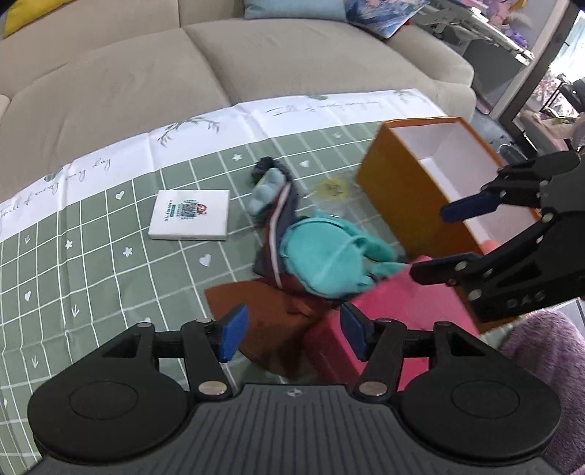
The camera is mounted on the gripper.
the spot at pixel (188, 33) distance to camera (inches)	24.7
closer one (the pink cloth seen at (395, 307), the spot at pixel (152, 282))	pink cloth seen at (395, 307)
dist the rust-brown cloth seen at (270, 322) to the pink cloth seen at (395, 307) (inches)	5.4
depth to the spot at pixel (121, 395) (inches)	1.9
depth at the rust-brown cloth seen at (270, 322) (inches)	11.0
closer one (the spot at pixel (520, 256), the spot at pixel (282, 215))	spot at pixel (520, 256)
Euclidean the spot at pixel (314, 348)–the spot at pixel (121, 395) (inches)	8.2
